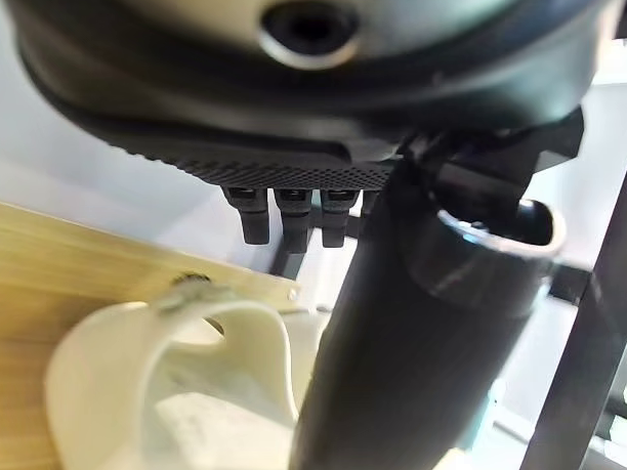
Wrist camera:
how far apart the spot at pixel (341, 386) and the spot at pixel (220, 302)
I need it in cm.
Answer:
Straight line: 12.0 cm.
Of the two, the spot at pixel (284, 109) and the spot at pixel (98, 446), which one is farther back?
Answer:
The spot at pixel (98, 446) is further away.
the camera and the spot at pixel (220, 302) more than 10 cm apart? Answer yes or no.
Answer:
yes
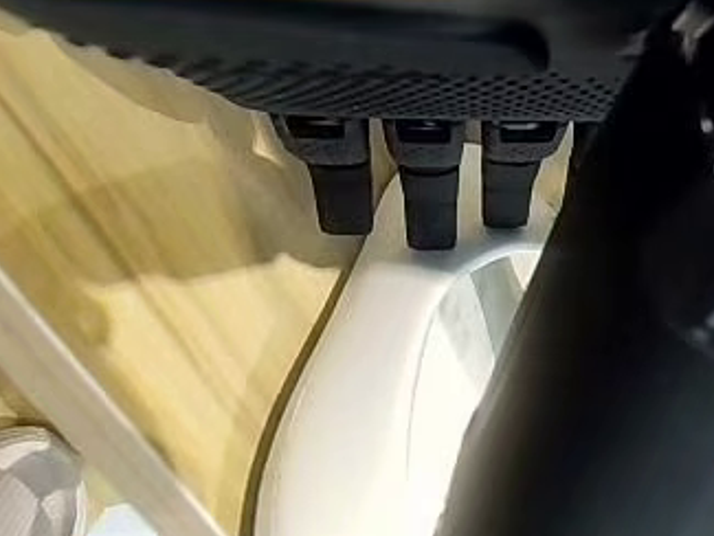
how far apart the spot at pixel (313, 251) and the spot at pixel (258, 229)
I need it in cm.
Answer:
Straight line: 1.6 cm.
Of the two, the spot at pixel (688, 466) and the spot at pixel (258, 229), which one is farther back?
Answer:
The spot at pixel (258, 229) is further away.
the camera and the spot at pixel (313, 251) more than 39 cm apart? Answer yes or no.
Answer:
no
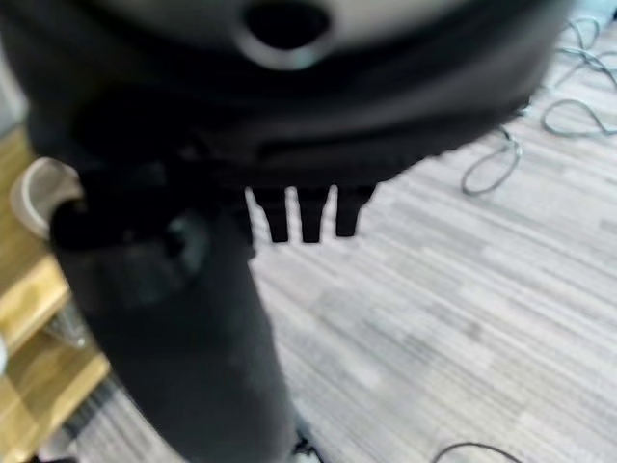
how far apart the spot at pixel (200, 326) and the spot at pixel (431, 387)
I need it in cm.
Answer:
Straight line: 51.7 cm.
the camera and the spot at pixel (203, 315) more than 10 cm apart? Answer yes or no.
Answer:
no
